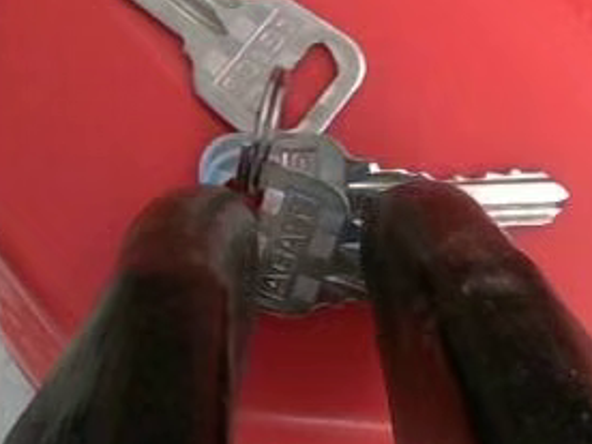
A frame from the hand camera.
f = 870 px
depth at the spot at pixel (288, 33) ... 4.8in
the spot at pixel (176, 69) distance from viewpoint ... 4.9in
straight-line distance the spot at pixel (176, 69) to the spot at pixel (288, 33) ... 0.7in
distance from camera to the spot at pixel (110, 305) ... 2.7in
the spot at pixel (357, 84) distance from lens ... 4.8in
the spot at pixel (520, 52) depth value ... 4.7in
